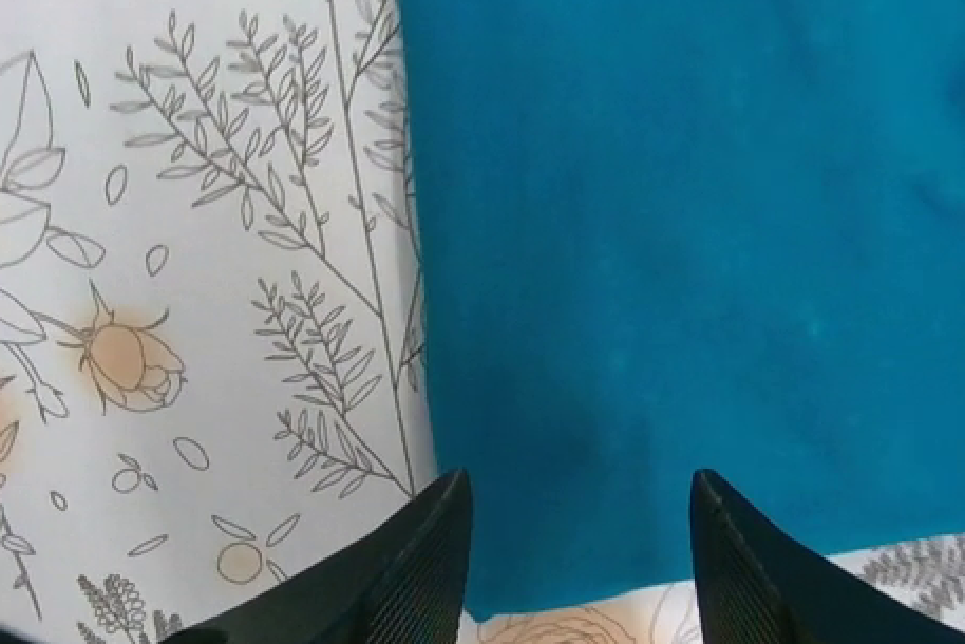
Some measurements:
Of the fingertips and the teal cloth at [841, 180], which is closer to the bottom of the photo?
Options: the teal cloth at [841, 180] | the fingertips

the fingertips

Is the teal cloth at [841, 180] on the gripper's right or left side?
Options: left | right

right

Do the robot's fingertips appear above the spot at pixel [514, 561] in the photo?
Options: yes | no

yes

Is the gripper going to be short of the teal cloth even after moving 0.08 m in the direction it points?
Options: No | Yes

No

